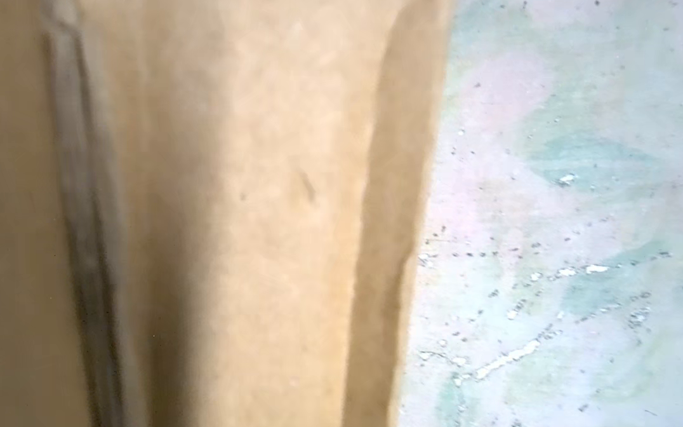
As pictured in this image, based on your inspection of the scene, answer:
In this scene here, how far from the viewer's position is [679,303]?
9.13 inches

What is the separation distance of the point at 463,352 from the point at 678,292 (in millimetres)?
94

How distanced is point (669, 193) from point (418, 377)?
0.14 metres

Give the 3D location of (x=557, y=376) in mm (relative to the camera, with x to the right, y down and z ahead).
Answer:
(102, 77, 230)

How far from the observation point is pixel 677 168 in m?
0.24

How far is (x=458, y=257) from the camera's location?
23.4cm

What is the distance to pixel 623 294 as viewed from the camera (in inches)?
9.15

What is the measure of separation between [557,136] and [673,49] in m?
0.05

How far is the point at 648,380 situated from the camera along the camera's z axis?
229mm

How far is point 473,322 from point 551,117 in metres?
0.10

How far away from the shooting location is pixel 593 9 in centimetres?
24.2

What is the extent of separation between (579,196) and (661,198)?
1.26 inches

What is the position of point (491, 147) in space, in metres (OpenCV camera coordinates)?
(0.069, -0.027, 0.238)

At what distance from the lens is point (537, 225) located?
0.23m

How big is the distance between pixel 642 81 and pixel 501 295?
0.11 m

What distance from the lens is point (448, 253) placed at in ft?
0.77

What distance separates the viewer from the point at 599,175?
0.776ft

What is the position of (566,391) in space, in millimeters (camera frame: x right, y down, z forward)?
(107, 83, 229)
